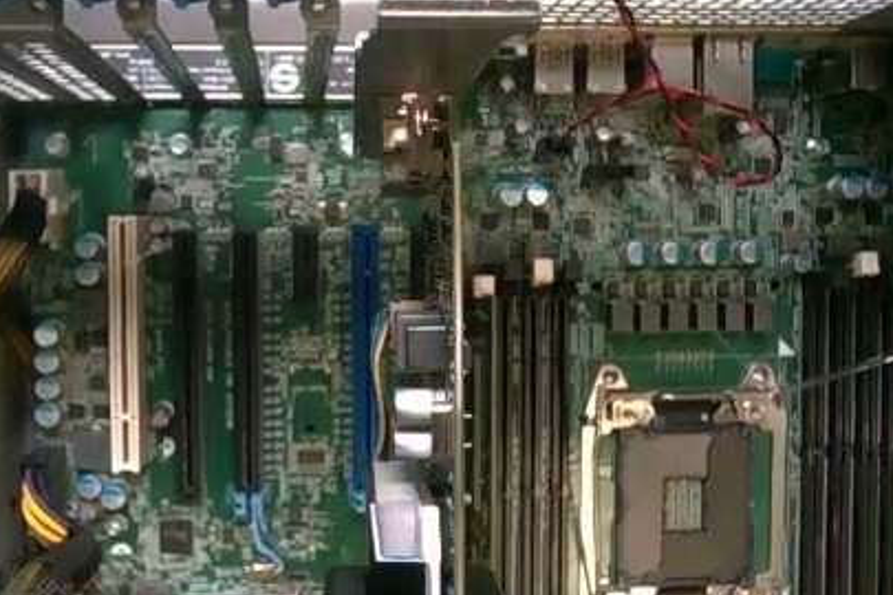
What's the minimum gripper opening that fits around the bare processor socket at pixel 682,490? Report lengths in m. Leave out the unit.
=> 0.048
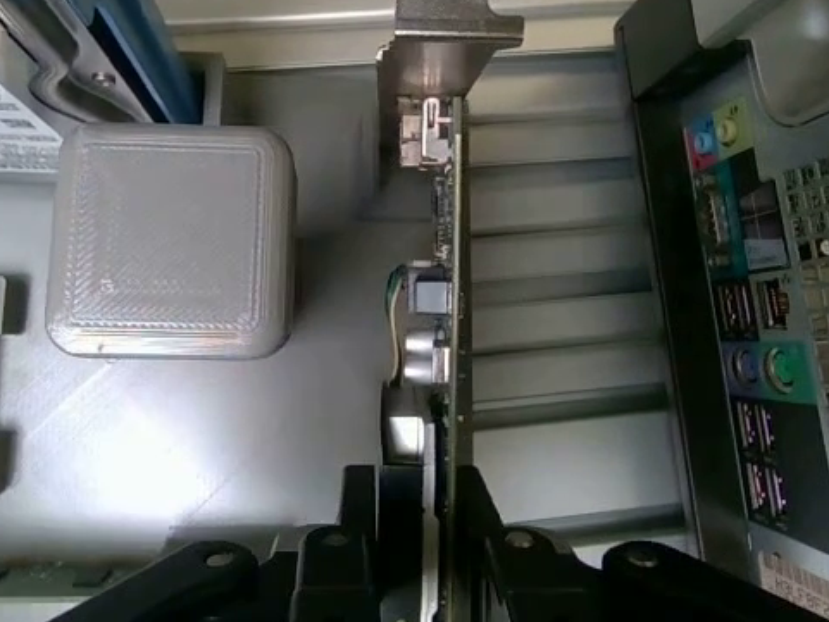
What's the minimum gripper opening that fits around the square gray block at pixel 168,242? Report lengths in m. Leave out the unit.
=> 0.027
